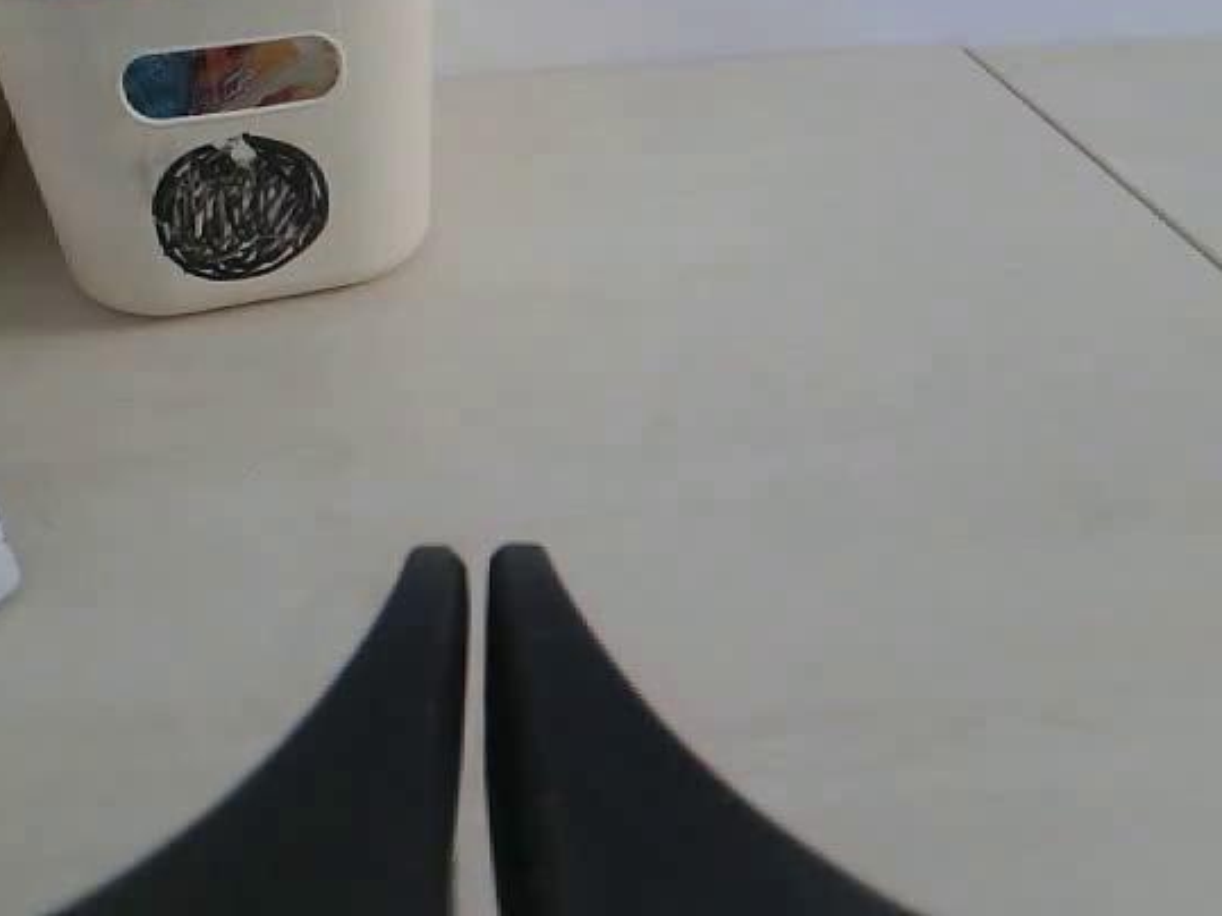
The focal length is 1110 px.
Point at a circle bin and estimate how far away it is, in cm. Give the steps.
Position in the image: (352, 146)
Edges: (9, 98), (432, 27)
Size in pixels = sqrt((432 - 9)^2 + (98 - 27)^2) = 429 px
Real size ≈ 15.7 cm
Depth = focal length * real size / size in pixels = 1110 * 15.7 / 429 = 40.6 cm
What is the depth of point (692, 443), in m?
0.40
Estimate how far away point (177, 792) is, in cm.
29.6
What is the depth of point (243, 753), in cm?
30.4
